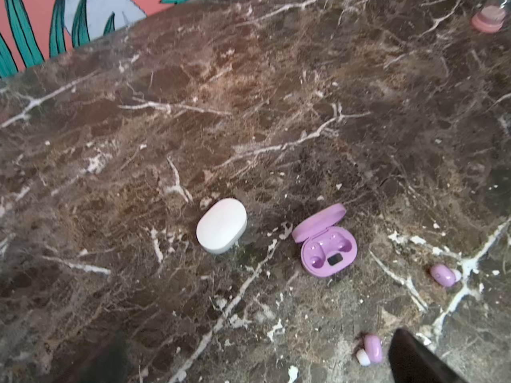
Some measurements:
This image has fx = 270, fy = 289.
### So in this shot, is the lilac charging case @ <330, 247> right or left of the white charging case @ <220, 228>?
right

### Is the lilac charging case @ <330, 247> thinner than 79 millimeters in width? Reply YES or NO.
YES

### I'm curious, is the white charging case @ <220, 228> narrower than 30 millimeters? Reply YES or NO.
NO

